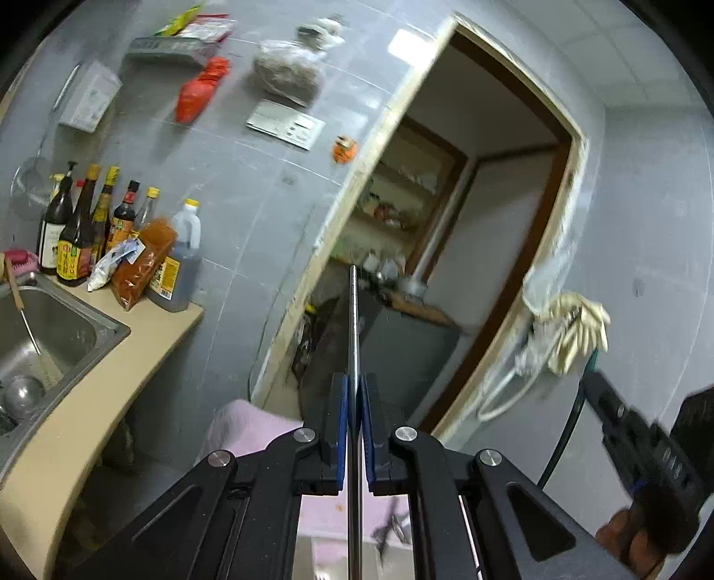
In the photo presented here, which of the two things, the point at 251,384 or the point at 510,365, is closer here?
the point at 251,384

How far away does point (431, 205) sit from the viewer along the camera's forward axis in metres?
1.91

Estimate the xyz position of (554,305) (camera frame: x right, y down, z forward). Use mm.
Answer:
(668, -18, 735)

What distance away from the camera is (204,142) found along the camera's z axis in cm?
49.6

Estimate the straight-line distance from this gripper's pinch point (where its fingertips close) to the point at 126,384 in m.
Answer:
0.37

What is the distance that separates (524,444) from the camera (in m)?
0.72

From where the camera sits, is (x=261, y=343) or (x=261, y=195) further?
(x=261, y=343)

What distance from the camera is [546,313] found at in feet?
2.44

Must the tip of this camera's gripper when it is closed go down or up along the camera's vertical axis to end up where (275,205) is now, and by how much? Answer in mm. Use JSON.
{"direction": "up", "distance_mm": 280}

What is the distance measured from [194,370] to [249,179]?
0.53 m

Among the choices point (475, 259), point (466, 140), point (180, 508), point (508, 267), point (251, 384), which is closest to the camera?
point (180, 508)

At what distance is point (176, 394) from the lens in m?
0.68

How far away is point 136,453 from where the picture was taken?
2.335ft

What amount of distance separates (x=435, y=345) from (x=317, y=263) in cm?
80.3

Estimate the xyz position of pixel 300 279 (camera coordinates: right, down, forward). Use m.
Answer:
(-0.127, -0.078, 0.666)

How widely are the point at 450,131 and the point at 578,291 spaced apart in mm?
1589

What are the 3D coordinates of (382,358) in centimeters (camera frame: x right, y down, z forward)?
(13.0, 21.0, 118.6)

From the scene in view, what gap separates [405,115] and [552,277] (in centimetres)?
157.3

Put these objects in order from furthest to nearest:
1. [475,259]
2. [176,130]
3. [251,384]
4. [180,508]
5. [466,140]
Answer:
1. [466,140]
2. [475,259]
3. [251,384]
4. [176,130]
5. [180,508]

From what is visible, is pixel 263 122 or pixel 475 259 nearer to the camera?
pixel 263 122

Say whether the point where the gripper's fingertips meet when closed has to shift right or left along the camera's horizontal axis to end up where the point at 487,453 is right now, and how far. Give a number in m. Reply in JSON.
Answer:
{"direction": "right", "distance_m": 0.042}

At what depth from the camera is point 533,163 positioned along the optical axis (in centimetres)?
112.6

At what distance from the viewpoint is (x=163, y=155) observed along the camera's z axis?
1.572 feet

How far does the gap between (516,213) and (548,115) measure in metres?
0.59

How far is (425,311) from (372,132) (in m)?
0.88

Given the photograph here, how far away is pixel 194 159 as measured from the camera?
0.51 metres

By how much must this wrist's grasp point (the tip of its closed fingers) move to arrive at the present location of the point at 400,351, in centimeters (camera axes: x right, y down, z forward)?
(20.9, 14.7, 106.7)
